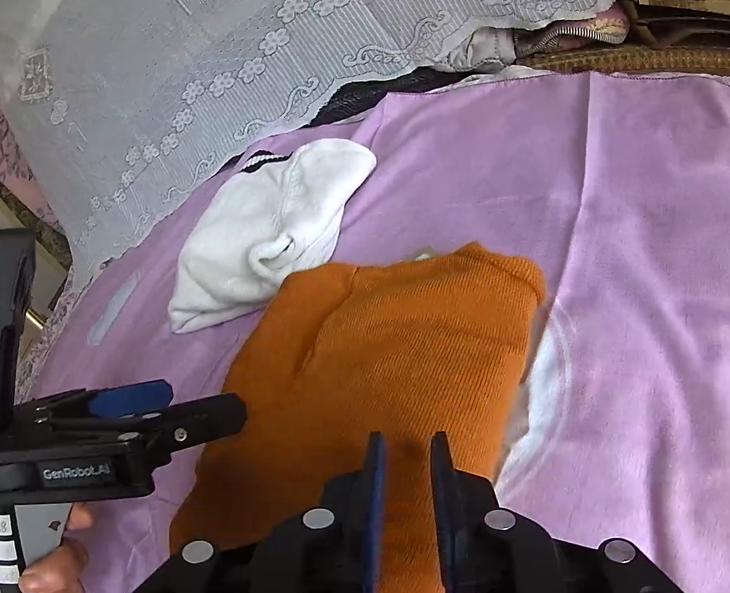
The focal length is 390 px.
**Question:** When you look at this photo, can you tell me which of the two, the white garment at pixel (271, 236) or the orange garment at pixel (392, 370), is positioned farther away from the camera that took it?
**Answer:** The white garment

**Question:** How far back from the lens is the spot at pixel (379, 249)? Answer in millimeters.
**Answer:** 319 mm

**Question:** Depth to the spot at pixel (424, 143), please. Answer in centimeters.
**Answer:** 38.1 cm

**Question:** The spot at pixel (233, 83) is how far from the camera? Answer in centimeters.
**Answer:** 56.6 cm

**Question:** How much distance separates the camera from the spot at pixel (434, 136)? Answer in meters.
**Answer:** 0.379 m

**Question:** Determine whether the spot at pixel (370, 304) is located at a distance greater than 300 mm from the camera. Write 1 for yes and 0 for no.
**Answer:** 0

